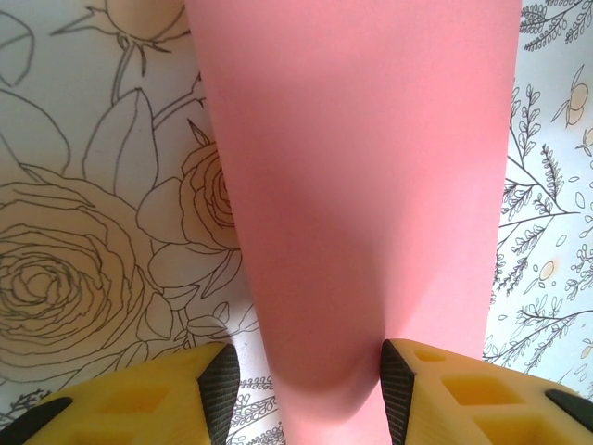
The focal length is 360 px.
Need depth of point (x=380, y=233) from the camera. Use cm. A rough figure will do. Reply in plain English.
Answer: From the viewpoint of this photo, point (x=380, y=233) is 9cm away.
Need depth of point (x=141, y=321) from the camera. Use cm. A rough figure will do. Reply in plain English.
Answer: From the viewpoint of this photo, point (x=141, y=321) is 8cm away.
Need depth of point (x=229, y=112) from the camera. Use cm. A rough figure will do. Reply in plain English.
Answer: From the viewpoint of this photo, point (x=229, y=112) is 7cm away.
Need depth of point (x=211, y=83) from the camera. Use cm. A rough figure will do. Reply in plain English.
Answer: From the viewpoint of this photo, point (x=211, y=83) is 7cm away.
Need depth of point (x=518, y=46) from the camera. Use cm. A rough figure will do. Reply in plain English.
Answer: From the viewpoint of this photo, point (x=518, y=46) is 10cm away.
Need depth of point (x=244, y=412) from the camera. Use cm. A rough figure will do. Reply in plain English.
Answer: From the viewpoint of this photo, point (x=244, y=412) is 10cm away.
